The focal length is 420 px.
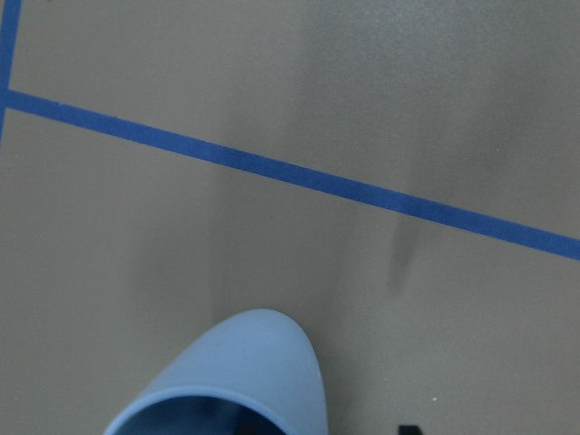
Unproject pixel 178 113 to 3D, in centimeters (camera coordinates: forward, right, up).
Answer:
(22.3, -6.0, 5.5)

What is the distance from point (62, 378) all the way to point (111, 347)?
0.130 ft

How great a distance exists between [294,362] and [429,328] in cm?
9.5

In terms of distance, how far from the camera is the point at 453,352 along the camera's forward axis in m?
0.22

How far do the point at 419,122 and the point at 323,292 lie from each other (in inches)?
3.98

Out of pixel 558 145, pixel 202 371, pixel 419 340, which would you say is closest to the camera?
pixel 202 371

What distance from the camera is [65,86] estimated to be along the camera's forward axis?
8.99 inches

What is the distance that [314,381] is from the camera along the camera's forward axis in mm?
163

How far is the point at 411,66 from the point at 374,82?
1.9 centimetres

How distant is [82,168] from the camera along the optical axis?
23.3 centimetres

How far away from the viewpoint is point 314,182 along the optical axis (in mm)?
220

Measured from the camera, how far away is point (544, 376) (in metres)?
0.22

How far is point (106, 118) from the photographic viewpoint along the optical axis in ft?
0.75

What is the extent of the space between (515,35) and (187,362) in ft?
0.68

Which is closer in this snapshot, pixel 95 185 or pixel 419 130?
pixel 419 130

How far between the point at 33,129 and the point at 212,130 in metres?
0.10

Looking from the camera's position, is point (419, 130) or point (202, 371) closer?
point (202, 371)

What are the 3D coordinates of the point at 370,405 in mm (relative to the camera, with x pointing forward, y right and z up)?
(233, 45, -106)

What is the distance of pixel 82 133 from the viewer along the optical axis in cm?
23.1

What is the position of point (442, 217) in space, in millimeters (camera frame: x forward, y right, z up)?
(215, 78, -1)

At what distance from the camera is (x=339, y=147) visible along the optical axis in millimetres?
216

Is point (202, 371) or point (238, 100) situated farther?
point (238, 100)

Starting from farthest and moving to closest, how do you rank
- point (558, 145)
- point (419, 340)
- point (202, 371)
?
point (419, 340), point (558, 145), point (202, 371)
